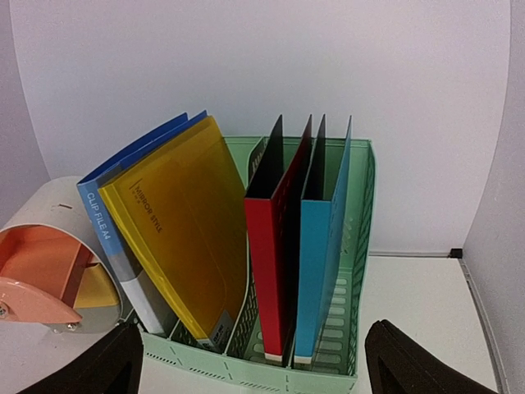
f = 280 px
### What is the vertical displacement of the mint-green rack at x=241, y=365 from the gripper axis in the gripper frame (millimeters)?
233 millimetres down

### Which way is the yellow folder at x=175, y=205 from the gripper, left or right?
left

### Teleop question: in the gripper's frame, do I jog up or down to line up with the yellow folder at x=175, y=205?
down

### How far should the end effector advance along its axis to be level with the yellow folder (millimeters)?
around 214 millimetres

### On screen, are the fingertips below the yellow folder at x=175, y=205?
yes

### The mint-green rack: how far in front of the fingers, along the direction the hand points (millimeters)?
around 121 millimetres

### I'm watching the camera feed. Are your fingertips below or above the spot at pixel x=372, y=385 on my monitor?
above

